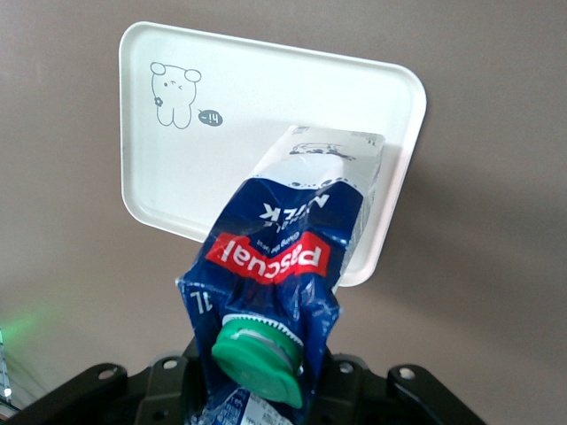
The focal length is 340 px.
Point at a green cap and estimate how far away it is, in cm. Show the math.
Location: (254, 353)
Edge pixels: (218, 335), (296, 378)
Apparent span = √((296 − 218)² + (378 − 335)²) = 89 px
Actual span ≈ 2.9 cm
Depth = focal length × actual span / apparent span = 340 × 2.9 / 89 = 11.1 cm
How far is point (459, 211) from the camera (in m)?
0.32
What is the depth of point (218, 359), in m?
0.12
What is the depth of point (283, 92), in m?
0.33
